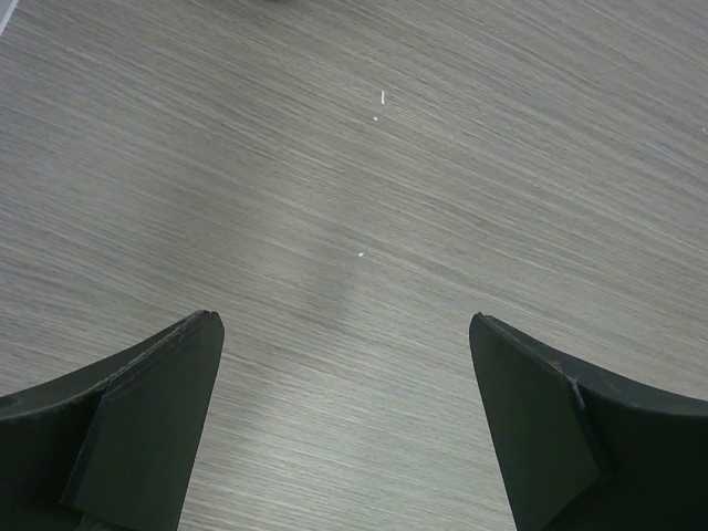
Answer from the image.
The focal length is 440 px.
What depth does the camera see the surface at (386,50) at? roughly 32.6 centimetres
What depth does the camera see the surface at (366,436) at? roughly 30.7 centimetres
What depth does the camera see the surface at (137,398) at? roughly 9.1 centimetres
What depth does the camera see the surface at (371,481) at? roughly 30.6 centimetres
What depth does the camera see the surface at (498,478) at? roughly 32.5 centimetres
What depth does the camera see the surface at (270,391) at? roughly 29.6 centimetres
Between the surface at (270,391) and the surface at (137,398), what's the distance? roughly 21.3 centimetres
